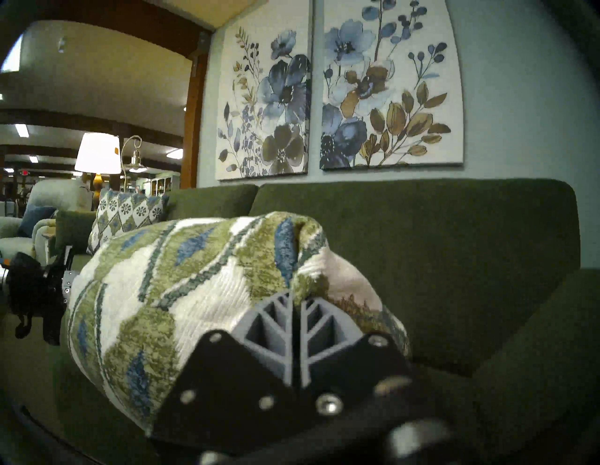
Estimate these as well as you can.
point 461,108 z-depth = 72.8 centimeters
lens-to-point 244,193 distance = 97.0 centimeters
point 335,30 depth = 100.0 centimeters
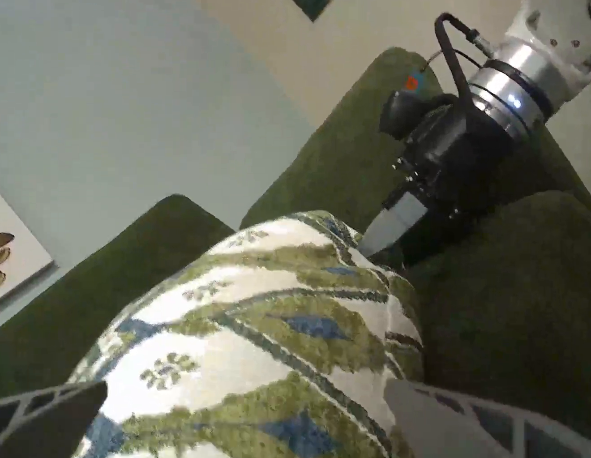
point 13,32 z-depth = 132.7 centimeters
lens-to-point 98,275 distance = 86.7 centimeters
point 337,43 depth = 165.8 centimeters
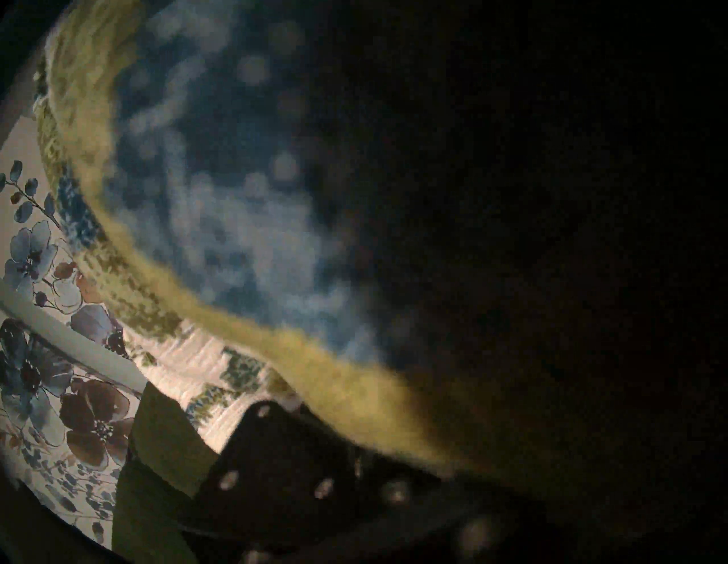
point 105,348 z-depth = 72.7 centimeters
lens-to-point 184,477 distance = 44.7 centimeters
point 179,440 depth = 46.1 centimeters
